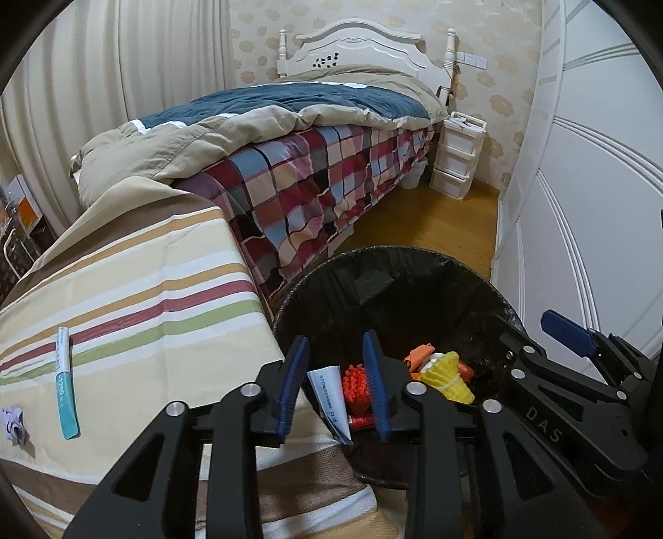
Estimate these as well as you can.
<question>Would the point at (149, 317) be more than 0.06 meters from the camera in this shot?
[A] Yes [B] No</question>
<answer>[A]</answer>
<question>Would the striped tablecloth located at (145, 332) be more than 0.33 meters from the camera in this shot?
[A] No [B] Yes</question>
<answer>[A]</answer>
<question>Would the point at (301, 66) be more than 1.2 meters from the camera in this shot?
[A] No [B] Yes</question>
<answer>[B]</answer>
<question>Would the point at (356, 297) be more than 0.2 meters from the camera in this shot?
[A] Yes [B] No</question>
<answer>[A]</answer>
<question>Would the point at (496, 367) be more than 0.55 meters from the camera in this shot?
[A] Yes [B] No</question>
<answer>[B]</answer>
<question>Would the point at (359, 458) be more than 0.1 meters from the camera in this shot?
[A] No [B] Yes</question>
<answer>[B]</answer>
